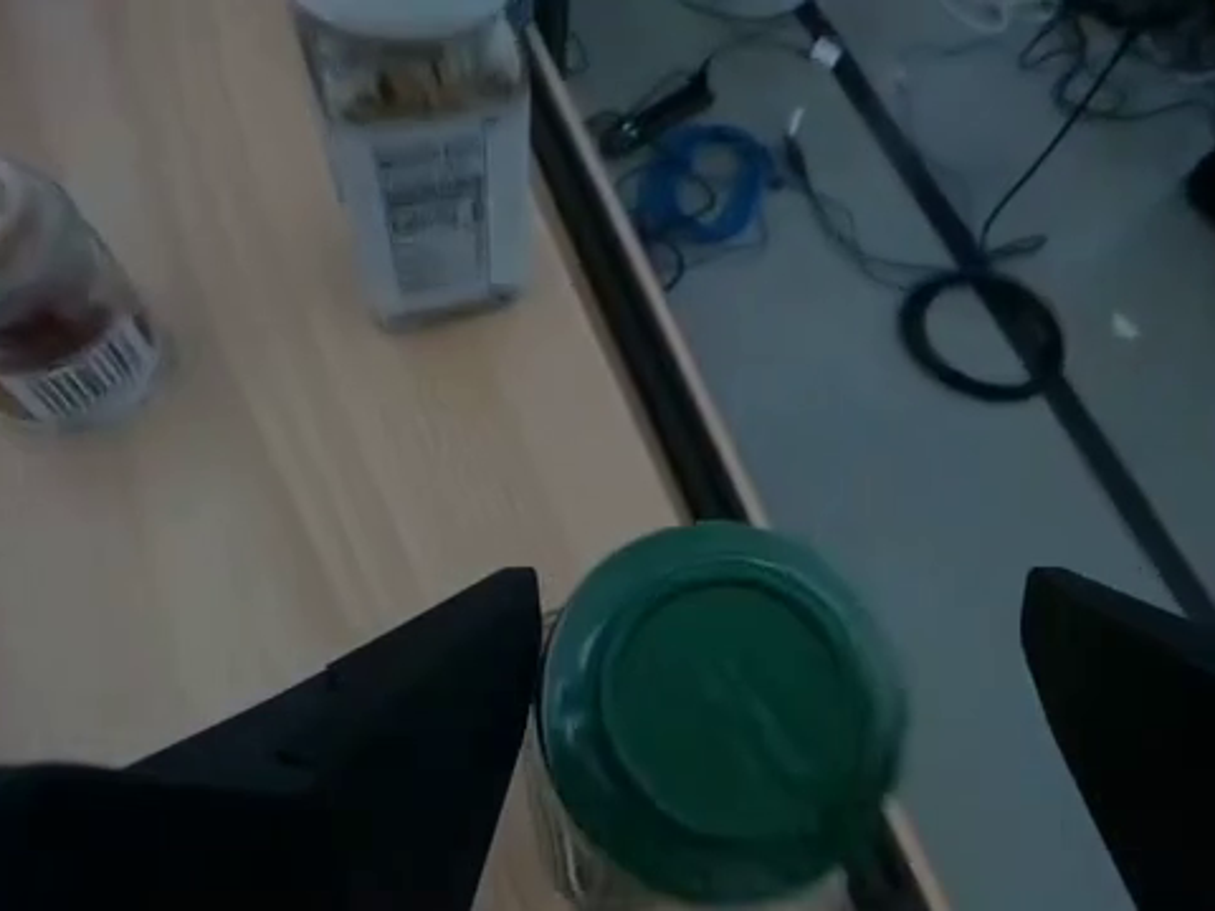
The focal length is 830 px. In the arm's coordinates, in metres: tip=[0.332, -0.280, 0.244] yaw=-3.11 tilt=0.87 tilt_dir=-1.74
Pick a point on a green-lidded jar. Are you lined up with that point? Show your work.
Green-lidded jar: at (722, 709)
Spot straight below the gripper: (782, 601)
Offset right in the image ≈ -0.011 m
Offset up in the image ≈ -0.017 m
Image right, in the arm's axes = (cos(yaw), sin(yaw)) = (cos(-3.11), sin(-3.11)) = (-1.000, -0.032)
Image up, in the arm's axes = (-sin(yaw), cos(yaw)) = (0.032, -1.000)
Move = offset right * image right + offset up * image up = -0.011 * (-1.000, -0.032) + (-0.017) * (0.032, -1.000) = (0.010, 0.017) m
Goal = tip + move = (0.332, -0.280) + (0.010, 0.017) = (0.342, -0.263) m
Length of the move = sqrt(0.010^2 + 0.017^2) = 0.01972 m
Lined up (within 0.02 m)? 0.01972 < 0.02, so yes
